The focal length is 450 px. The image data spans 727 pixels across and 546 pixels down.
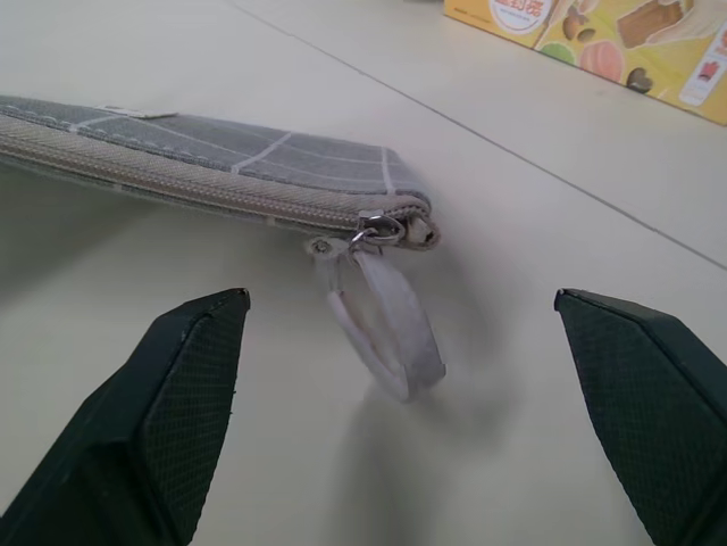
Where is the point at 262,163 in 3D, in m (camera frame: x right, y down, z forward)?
(-0.024, -0.028, 0.116)

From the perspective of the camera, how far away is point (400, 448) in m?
0.13

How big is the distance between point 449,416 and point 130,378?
0.327ft

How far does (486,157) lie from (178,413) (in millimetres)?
212

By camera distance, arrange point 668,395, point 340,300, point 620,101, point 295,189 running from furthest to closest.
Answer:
point 620,101
point 340,300
point 295,189
point 668,395

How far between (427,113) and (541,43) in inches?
4.98

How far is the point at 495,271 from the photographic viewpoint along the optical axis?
18.1cm

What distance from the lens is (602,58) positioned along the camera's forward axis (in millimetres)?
295

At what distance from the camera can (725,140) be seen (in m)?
0.26

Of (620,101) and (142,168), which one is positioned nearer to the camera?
(142,168)

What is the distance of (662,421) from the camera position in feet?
0.22

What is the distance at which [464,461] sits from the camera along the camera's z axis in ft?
0.42

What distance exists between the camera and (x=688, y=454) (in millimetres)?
61

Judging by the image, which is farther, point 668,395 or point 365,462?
point 365,462

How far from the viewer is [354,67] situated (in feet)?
0.96

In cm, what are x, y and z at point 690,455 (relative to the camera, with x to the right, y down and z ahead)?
(4.5, 2.5, 6.0)

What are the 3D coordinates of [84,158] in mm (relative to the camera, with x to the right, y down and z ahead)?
(-69, -29, 113)

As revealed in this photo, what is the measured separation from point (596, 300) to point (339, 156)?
8.2cm

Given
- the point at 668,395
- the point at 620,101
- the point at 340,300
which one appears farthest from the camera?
the point at 620,101

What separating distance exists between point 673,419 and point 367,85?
25.6cm

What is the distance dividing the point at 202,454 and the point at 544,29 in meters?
0.35

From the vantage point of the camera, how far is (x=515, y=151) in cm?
24.2

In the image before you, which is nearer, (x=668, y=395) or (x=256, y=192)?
(x=668, y=395)
